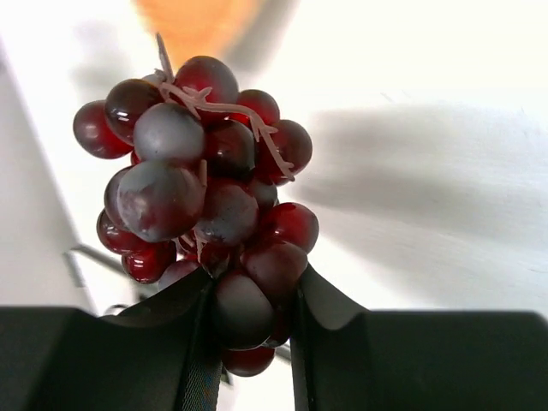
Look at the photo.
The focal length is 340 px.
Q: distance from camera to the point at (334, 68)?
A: 24.7 cm.
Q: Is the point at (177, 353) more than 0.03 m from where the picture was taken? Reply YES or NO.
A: YES.
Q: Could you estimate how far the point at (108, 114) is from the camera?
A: 10.6 cm.
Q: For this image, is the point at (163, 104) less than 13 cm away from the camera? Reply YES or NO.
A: YES.
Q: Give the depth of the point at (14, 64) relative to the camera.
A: 52.9 cm.
